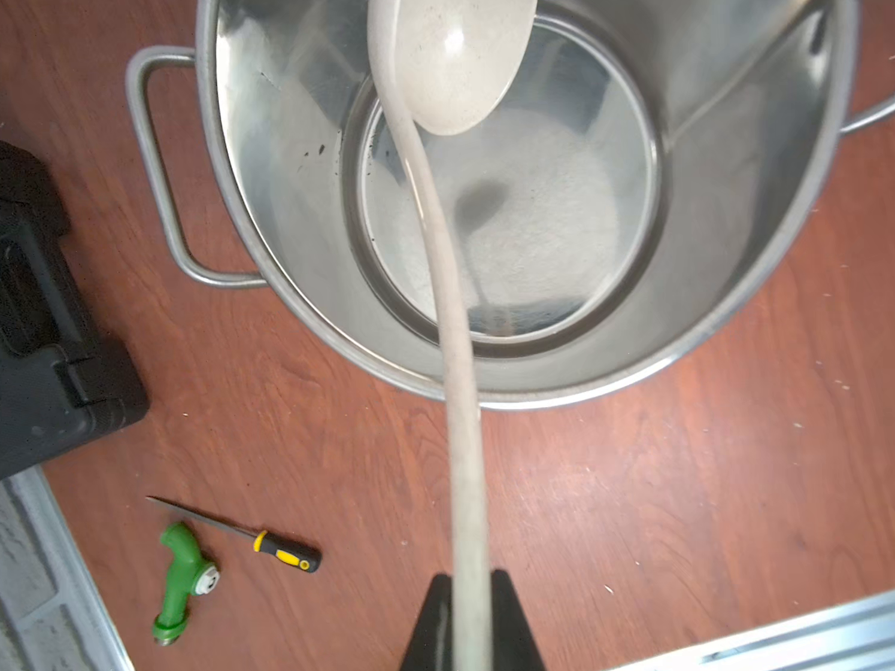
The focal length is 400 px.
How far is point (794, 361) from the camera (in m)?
0.329
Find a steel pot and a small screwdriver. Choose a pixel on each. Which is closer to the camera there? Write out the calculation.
Steel pot: at (630, 191), depth ≈ 31.3 cm
Small screwdriver: at (299, 555), depth ≈ 36.0 cm
Comparison: 31.3 < 36.0
Closer: steel pot
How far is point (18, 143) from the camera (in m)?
0.343
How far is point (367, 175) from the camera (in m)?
0.325
